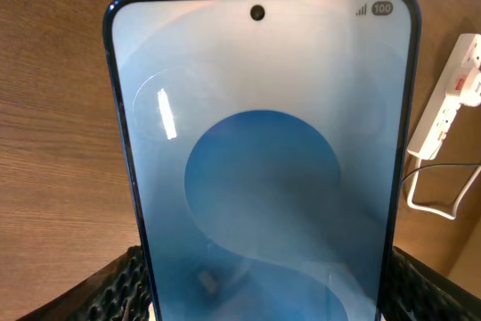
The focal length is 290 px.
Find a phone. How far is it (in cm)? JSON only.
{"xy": [263, 84], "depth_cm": 7.0}
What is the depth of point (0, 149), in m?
0.224
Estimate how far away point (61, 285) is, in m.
0.284
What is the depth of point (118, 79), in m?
0.068
